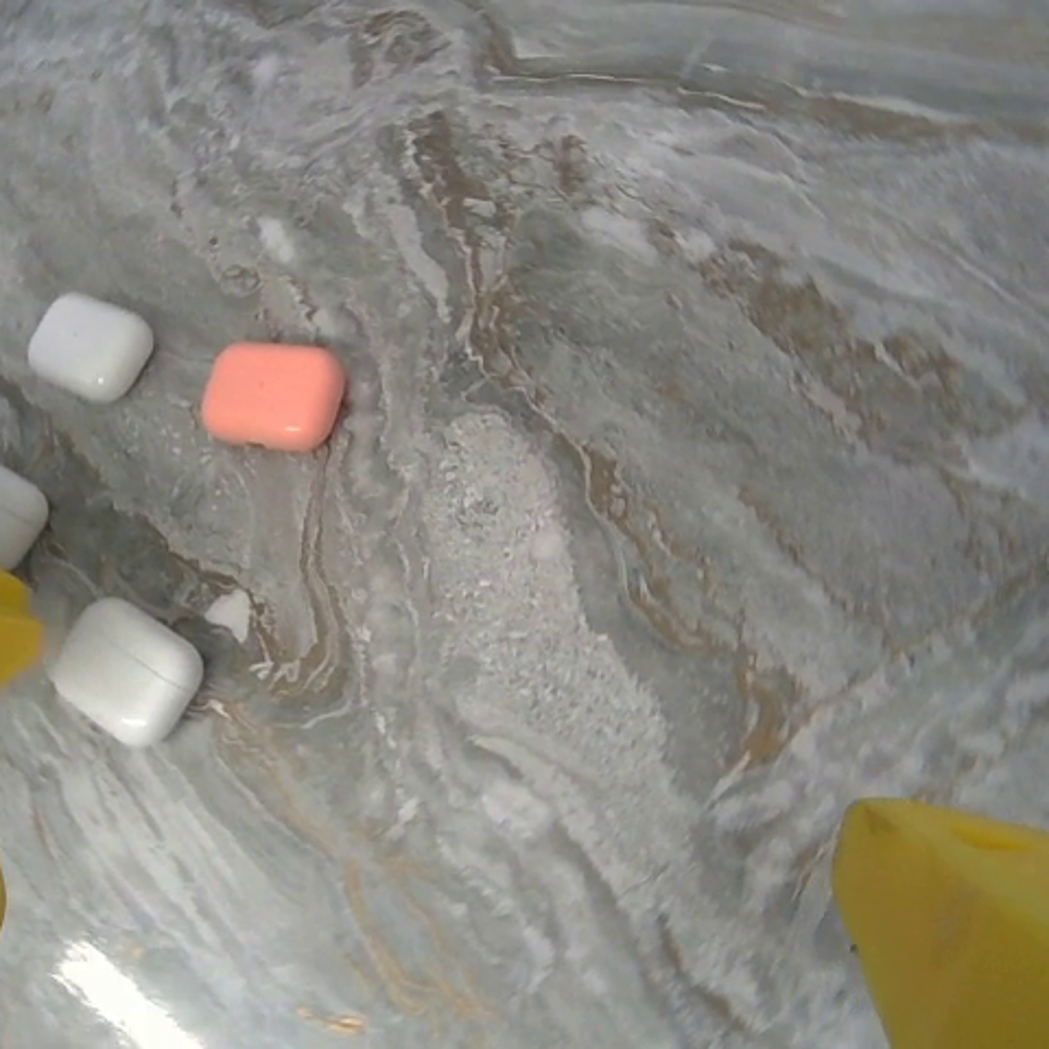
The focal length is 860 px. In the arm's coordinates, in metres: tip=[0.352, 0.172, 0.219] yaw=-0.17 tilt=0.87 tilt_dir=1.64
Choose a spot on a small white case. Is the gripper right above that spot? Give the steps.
Small white case: at (125, 672)
Where the gripper would land: (591, 869)
Error right in the image ~ -0.165 m
Error up in the image ~ 0.072 m
Image right, in the arm's axes = (cos(yaw), sin(yaw)) = (cos(-0.17), sin(-0.17)) = (0.986, -0.169)
Image up, in the arm's axes = (-sin(yaw), cos(yaw)) = (0.169, 0.986)
Move = error right * image right + error up * image up = -0.165 * (0.986, -0.169) + 0.072 * (0.169, 0.986) = (-0.151, 0.099) m
Target = tip + move = (0.352, 0.172) + (-0.151, 0.099) = (0.201, 0.271) m
Length of the move = sqrt((-0.151)**2 + 0.099**2) = 0.181 m
Lined up (within 0.02 m)? 0.181 >= 0.02, so no
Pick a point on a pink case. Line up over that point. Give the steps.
Pink case: at (269, 394)
Where the gripper would land: (591, 869)
Error right in the image ~ -0.108 m
Error up in the image ~ 0.181 m
Image right, in the arm's axes = (cos(yaw), sin(yaw)) = (cos(-0.17), sin(-0.17)) = (0.986, -0.169)
Image up, in the arm's axes = (-sin(yaw), cos(yaw)) = (0.169, 0.986)
Move = error right * image right + error up * image up = -0.108 * (0.986, -0.169) + 0.181 * (0.169, 0.986) = (-0.076, 0.197) m
Target = tip + move = (0.352, 0.172) + (-0.076, 0.197) = (0.276, 0.369) m
Length of the move = sqrt((-0.076)**2 + 0.197**2) = 0.211 m
Lined up before moving (within 0.02 m)? 0.211 >= 0.02, so no
